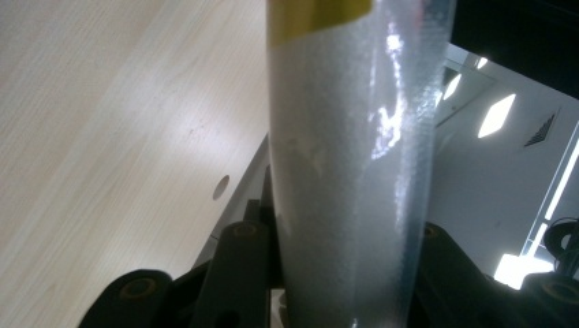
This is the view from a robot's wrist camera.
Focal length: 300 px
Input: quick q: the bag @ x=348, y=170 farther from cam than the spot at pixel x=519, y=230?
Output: No.
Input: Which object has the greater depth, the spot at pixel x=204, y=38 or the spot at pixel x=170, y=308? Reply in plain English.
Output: Measured from the camera, the farther of the spot at pixel x=204, y=38 and the spot at pixel x=170, y=308 is the spot at pixel x=204, y=38.
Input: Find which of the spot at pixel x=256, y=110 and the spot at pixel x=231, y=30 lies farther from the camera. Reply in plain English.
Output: Seen from the camera, of the spot at pixel x=256, y=110 and the spot at pixel x=231, y=30 the further one is the spot at pixel x=256, y=110.
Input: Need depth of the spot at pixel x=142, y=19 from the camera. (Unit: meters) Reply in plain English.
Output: The spot at pixel x=142, y=19 lies at roughly 0.199 meters from the camera.
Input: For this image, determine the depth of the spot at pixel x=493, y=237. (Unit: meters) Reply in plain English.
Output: The estimated depth of the spot at pixel x=493, y=237 from the camera is 1.601 meters.
